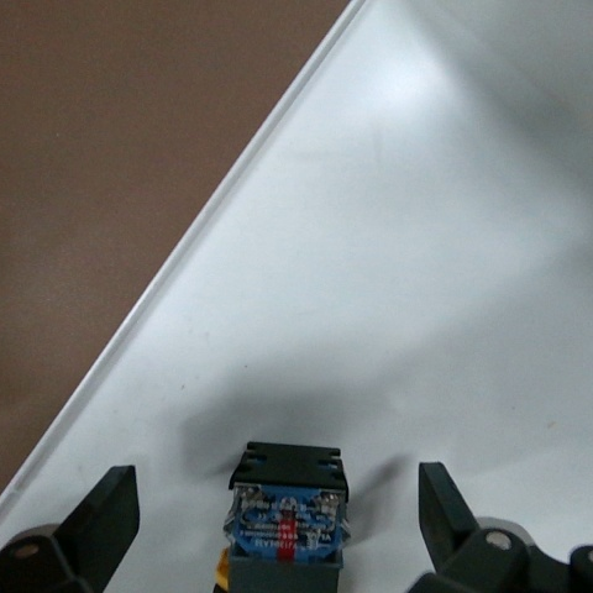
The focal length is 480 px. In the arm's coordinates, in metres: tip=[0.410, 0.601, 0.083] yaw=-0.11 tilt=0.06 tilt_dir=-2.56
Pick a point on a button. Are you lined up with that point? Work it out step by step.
Button: pixel (288, 520)
Where the gripper would land: (277, 472)
Error right in the image ≈ 0.004 m
Error up in the image ≈ -0.010 m
Image right, in the arm's axes = (cos(yaw), sin(yaw)) = (cos(-0.11), sin(-0.11)) = (0.994, -0.110)
Image up, in the arm's axes = (-sin(yaw), cos(yaw)) = (0.110, 0.994)
Move = error right × image right + error up × image up = 0.004 × (0.994, -0.110) + (-0.010) × (0.110, 0.994) = (0.003, -0.010) m
Goal = tip + move = (0.410, 0.601) + (0.003, -0.010) = (0.413, 0.591) m
Length of the move = √(0.003² + (-0.010)²) = 0.010 m
Lined up (within 0.02 m)? 0.010 < 0.02, so yes
